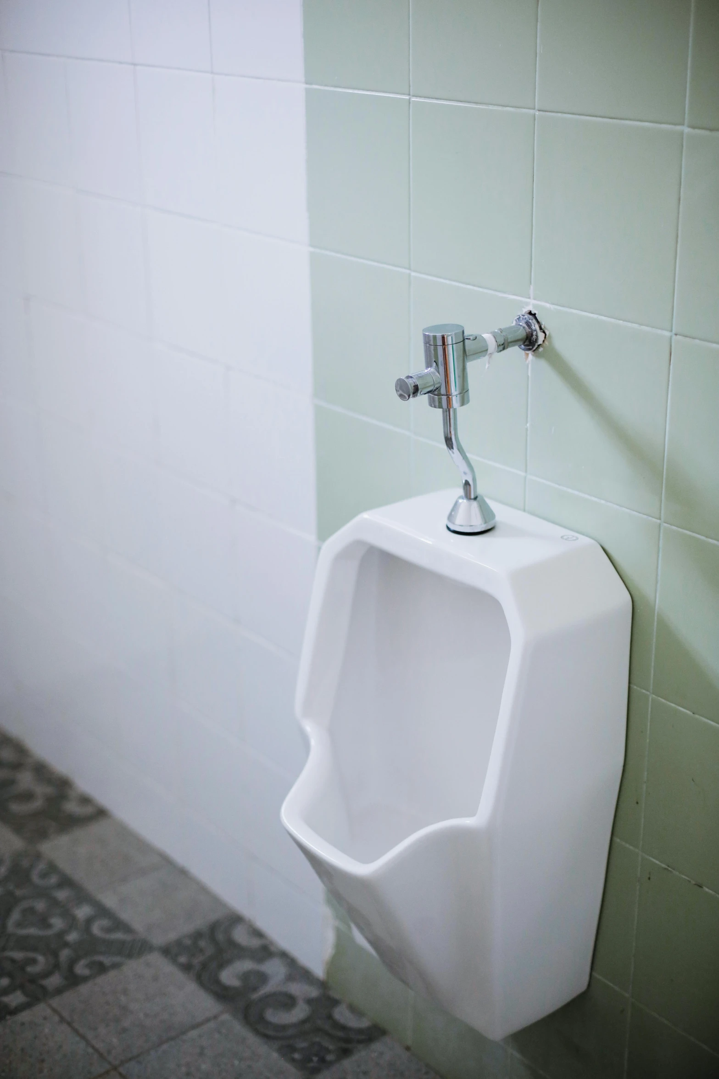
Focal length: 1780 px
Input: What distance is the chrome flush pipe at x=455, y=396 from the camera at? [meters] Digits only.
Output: 1.793
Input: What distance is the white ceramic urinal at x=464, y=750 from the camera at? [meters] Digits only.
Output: 2.002
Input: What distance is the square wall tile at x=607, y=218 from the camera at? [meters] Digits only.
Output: 1.748
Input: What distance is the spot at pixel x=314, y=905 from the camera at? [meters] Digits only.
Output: 2.406
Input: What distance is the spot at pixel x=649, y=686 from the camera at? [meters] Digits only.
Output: 1.851
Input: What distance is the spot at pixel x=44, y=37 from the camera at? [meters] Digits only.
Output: 2.374
